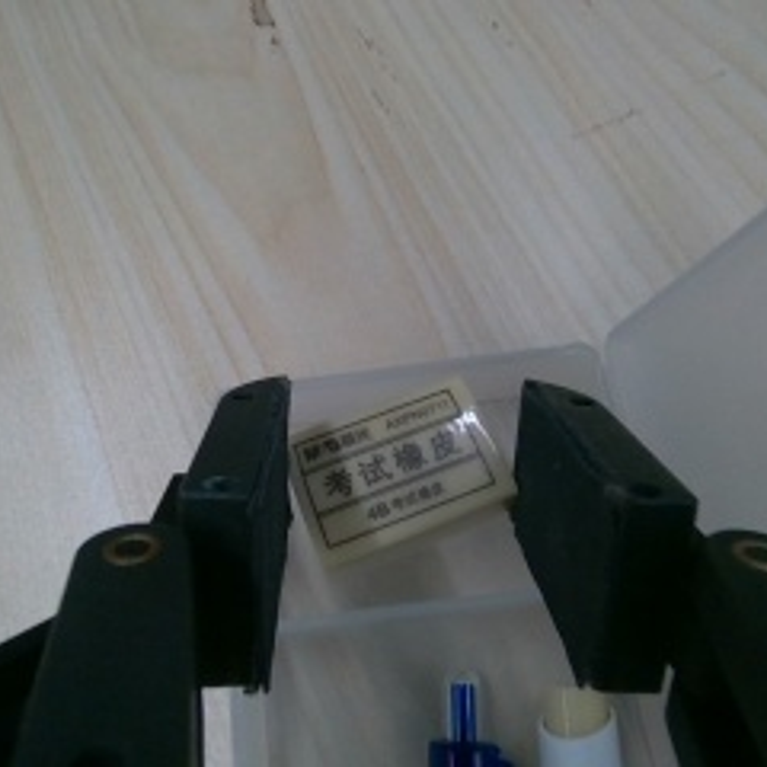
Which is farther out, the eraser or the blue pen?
The blue pen is further.
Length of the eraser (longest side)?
around 26 mm
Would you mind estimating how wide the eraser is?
The eraser: about 16 mm.
